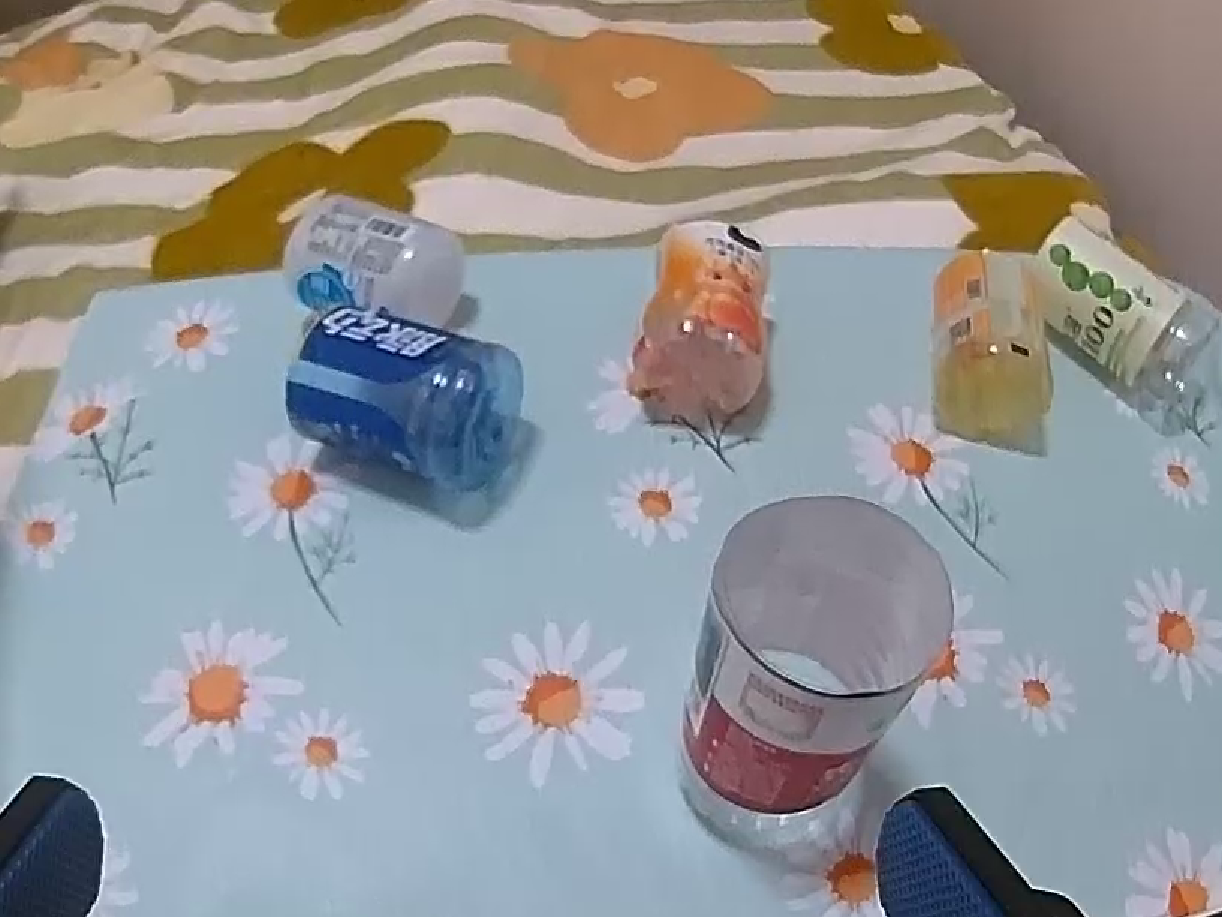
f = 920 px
Which side edge, left or right, would the blue bottle at (412, 394) leave the frame through if it took the shortest horizontal path out?
Left
Viewed in portrait after a clockwise quarter-turn, does the blue bottle at (412, 394) lie toward the bottom or top?
Top
Which way should the camera pan to bring the light blue daisy cloth at (370, 740) to the middle of the frame: right or left?
Left
